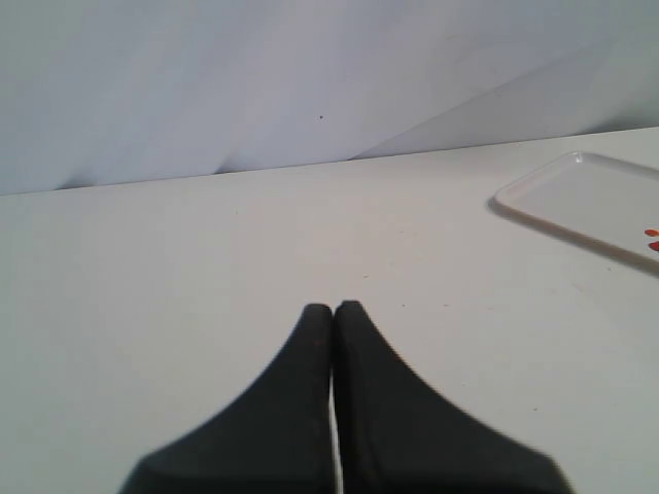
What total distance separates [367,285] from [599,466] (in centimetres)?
21.0

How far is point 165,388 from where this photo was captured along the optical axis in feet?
1.164

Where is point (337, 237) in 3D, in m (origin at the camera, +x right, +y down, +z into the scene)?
(0.010, 0.013, 0.509)

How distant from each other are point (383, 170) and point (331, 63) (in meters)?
0.144

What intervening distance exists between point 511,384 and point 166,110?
0.479 m

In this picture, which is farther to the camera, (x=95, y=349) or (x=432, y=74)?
(x=432, y=74)

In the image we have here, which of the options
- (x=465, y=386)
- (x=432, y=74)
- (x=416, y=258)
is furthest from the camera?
(x=432, y=74)

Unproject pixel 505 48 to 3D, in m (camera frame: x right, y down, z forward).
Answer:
(0.212, -0.210, 0.612)

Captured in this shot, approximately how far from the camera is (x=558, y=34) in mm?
609

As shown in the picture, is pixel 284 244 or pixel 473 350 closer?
pixel 473 350

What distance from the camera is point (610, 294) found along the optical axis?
0.402m

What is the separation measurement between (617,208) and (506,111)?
20.5 centimetres

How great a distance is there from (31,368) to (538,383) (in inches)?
14.25

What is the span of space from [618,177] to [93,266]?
1.848 ft

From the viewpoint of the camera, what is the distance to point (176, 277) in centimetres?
47.1

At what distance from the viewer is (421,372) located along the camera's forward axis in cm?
34.7

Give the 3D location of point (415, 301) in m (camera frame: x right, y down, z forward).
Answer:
(0.072, 0.063, 0.414)

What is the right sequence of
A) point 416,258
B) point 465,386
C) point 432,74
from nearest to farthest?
point 465,386 < point 416,258 < point 432,74

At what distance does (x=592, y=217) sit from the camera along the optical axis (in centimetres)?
50.1

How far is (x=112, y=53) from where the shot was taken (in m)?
0.561

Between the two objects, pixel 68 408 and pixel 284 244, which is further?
pixel 284 244

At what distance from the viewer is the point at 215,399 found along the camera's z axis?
342 mm

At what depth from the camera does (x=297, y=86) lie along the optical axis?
0.608 m
